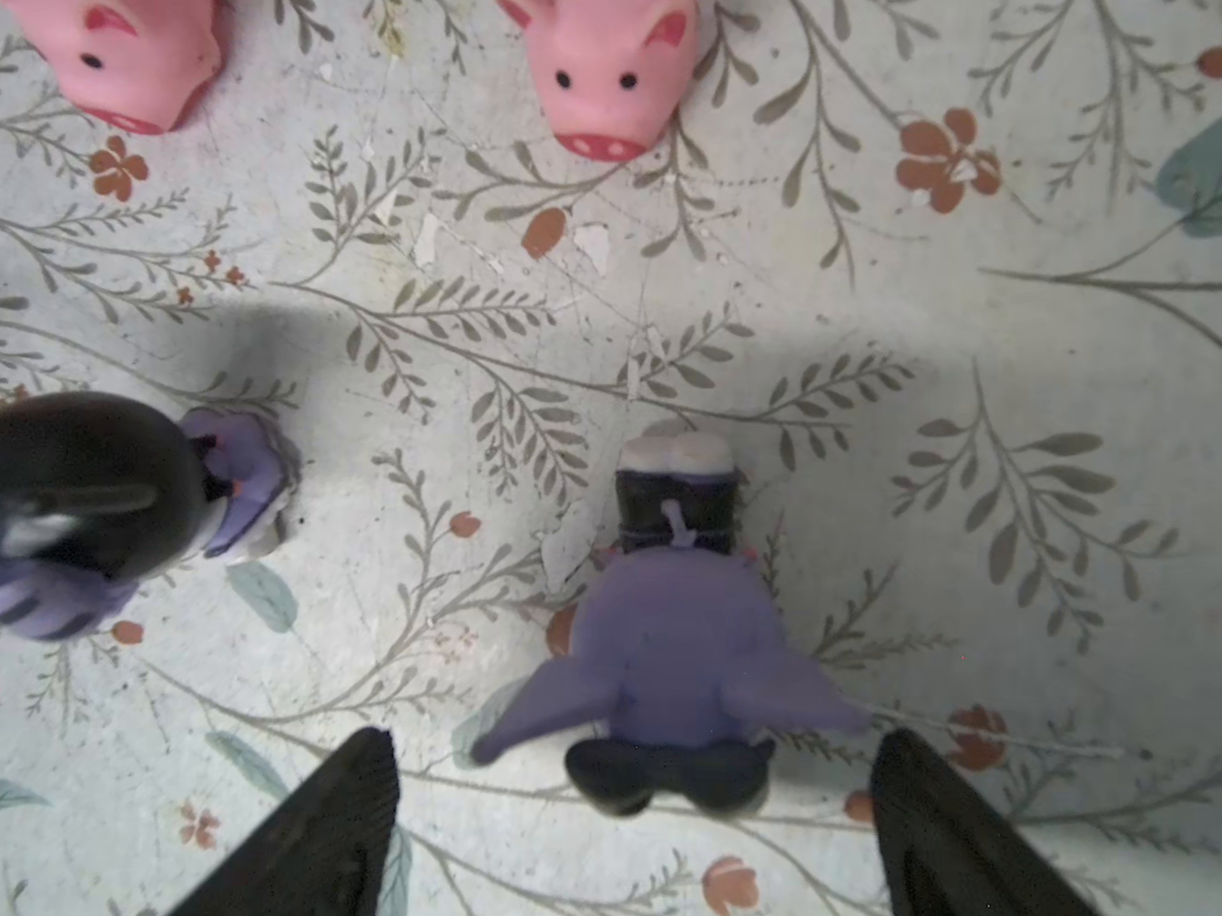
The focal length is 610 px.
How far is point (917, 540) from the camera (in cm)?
11.9
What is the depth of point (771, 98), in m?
0.121
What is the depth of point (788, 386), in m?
0.122
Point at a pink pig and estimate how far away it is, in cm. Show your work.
Pixel: (604, 6)
Opposite edges: (514, 20), (697, 20)
Apparent size = 697 − 514 = 183 px
Real size ≈ 3.1 cm
Distance from the camera = focal length × real size ÷ apparent size = 610 × 3.1 ÷ 183 = 10.3 cm
